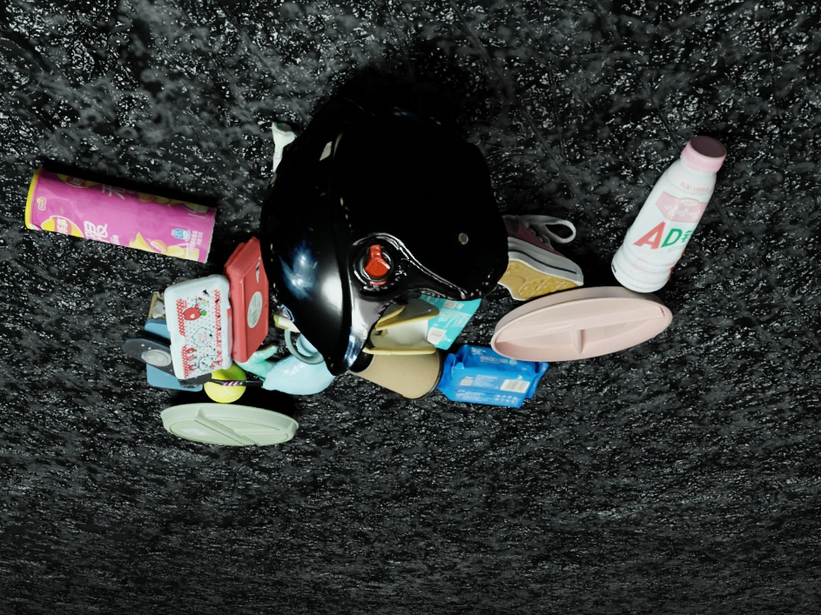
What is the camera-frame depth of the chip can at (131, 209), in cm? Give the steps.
Edges: (27, 196), (212, 233)
Physical size across the view ≈ 22.3 cm
Apparent size = √((212 - 27)² + (233 - 196)²) = 189 px
Focal length ≈ 800 px
Distance = focal length · physical size / apparent size = 800 · 22.3 / 189 = 94.4 cm
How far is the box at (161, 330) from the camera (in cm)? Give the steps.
Edges: (151, 302), (202, 387)
Physical size across the view ≈ 14.5 cm
Apparent size = √((202 - 151)² + (387 - 302)²) = 99 px
Distance = focal length · physical size / apparent size = 800 · 14.5 / 99 = 117.2 cm
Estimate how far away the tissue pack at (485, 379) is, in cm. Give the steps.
Edges: (443, 366), (535, 391)
Physical size across the view ≈ 14.2 cm
Apparent size = √((535 - 443)² + (391 - 366)²) = 95 px
Distance = focal length · physical size / apparent size = 800 · 14.2 / 95 = 119.6 cm
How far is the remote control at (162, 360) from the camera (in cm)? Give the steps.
Edges: (127, 338), (208, 380)
Physical size across the view ≈ 12.8 cm
Apparent size = √((208 - 127)² + (380 - 338)²) = 91 px
Distance = focal length · physical size / apparent size = 800 · 12.8 / 91 = 112.5 cm
